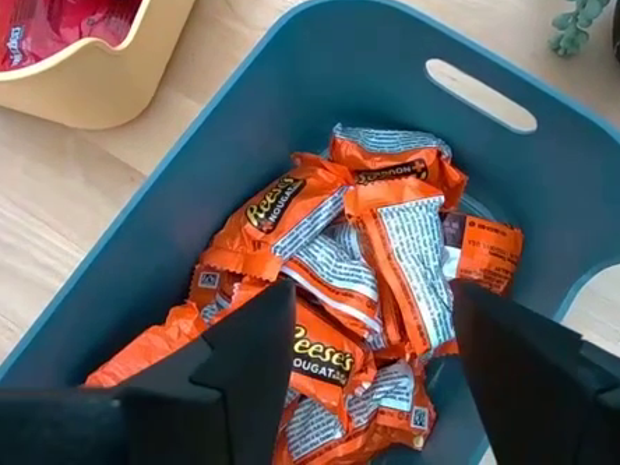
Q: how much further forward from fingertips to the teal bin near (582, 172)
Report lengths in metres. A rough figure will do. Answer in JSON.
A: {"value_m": 0.06}
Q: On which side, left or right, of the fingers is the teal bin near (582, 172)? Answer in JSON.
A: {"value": "right"}
